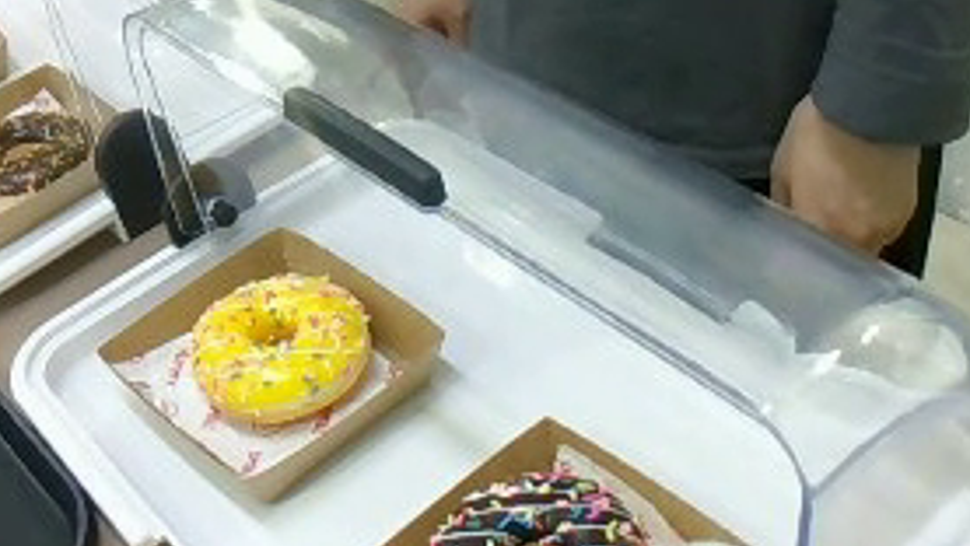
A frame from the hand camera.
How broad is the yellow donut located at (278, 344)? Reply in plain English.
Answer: I'd estimate 9.3 cm.
